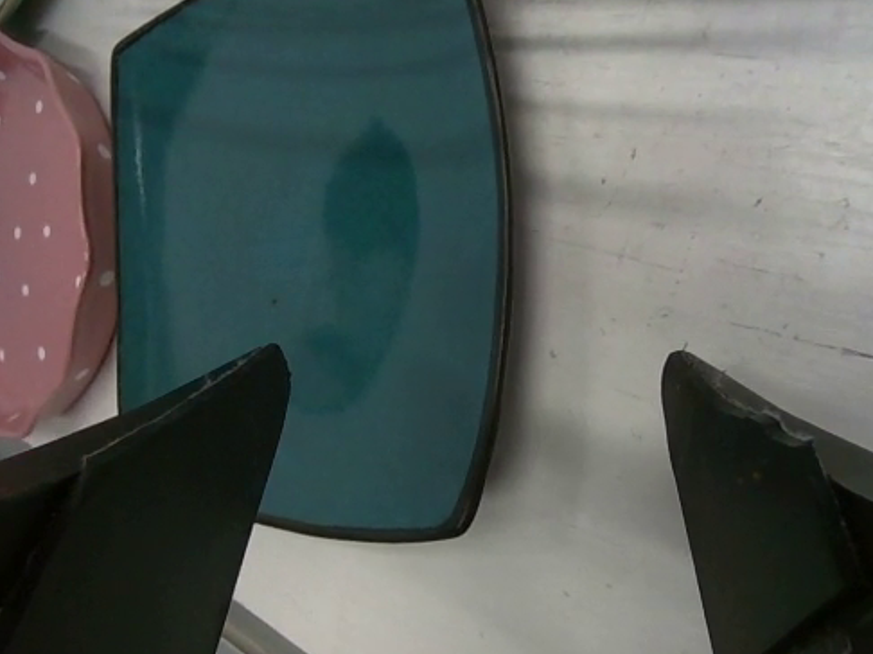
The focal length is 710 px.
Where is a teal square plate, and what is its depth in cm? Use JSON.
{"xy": [313, 187], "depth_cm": 22.6}
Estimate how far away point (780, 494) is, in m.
0.09
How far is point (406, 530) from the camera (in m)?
0.20
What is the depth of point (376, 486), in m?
0.21
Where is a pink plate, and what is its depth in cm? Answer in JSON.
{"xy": [22, 223], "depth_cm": 34.6}
